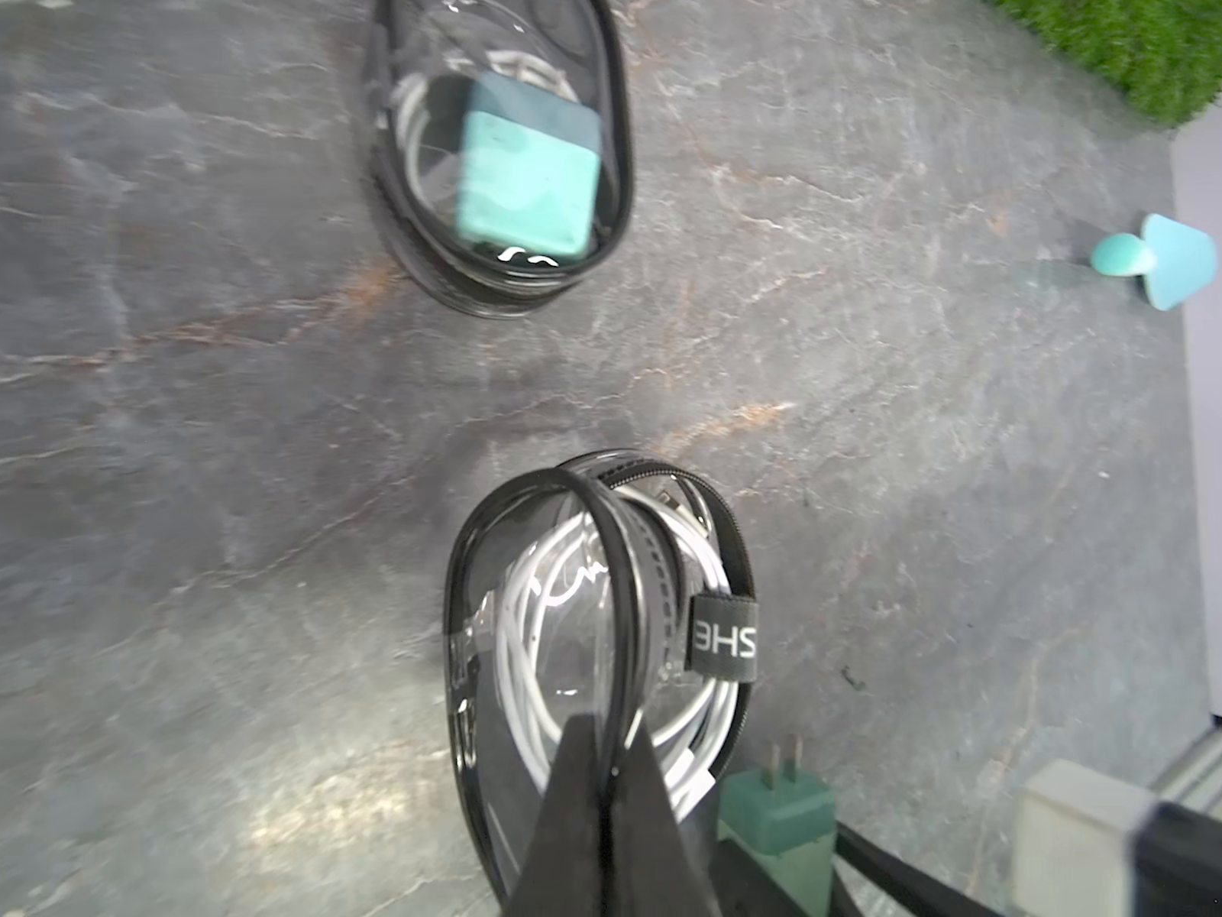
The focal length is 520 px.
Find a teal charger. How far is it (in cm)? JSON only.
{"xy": [531, 135], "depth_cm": 15.4}
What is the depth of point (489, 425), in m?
0.18
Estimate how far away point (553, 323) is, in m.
0.19
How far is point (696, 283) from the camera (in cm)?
22.2
